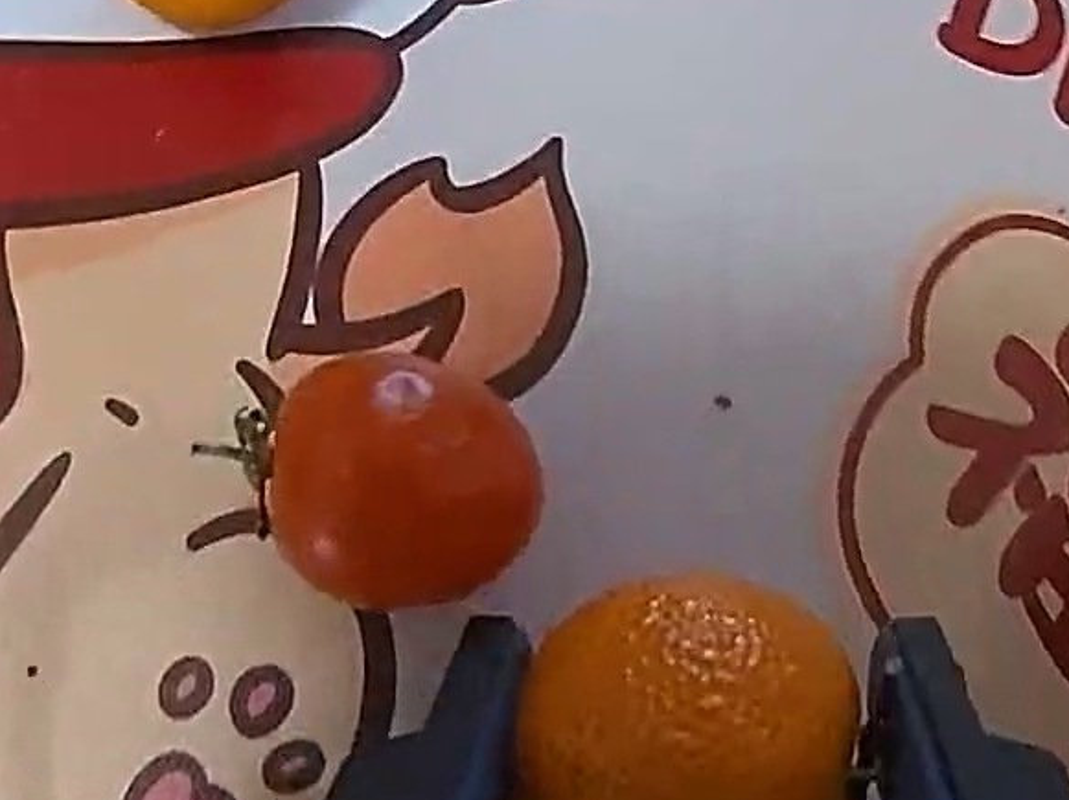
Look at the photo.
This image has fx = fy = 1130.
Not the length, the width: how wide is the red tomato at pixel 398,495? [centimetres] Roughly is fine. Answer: Somewhere near 3cm.
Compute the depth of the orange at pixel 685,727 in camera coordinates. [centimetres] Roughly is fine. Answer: The camera is 9cm from the orange at pixel 685,727.
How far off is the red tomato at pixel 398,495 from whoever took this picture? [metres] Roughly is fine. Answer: Somewhere near 0.11m.
